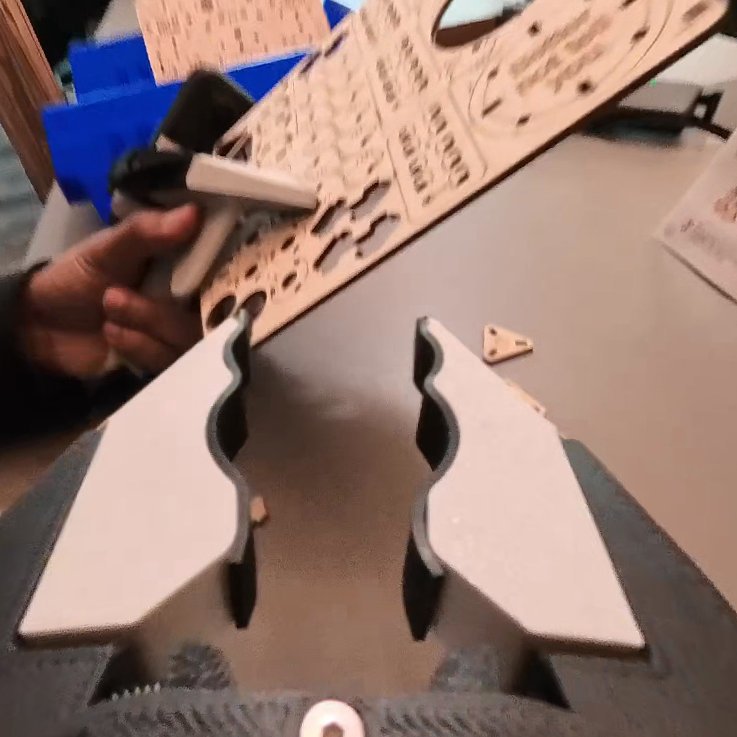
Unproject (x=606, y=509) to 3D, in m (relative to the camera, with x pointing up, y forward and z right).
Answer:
(-0.021, 0.081, 0.034)

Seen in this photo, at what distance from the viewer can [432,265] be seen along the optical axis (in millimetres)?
365

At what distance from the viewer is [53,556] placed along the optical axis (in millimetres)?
68

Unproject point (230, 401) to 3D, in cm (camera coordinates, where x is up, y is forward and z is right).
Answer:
(-0.6, 9.9, -2.7)

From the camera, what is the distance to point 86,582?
6.5cm

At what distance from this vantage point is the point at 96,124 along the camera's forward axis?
394 mm

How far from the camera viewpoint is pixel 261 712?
51mm

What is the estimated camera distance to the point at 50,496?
0.252 ft

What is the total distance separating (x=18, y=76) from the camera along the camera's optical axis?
151.8cm

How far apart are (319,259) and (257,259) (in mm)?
39

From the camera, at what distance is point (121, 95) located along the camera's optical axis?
1.266 ft

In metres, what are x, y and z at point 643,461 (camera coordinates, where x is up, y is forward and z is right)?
(-0.041, 0.244, 0.119)

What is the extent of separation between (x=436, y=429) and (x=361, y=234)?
8.8 cm

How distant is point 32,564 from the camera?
67 mm
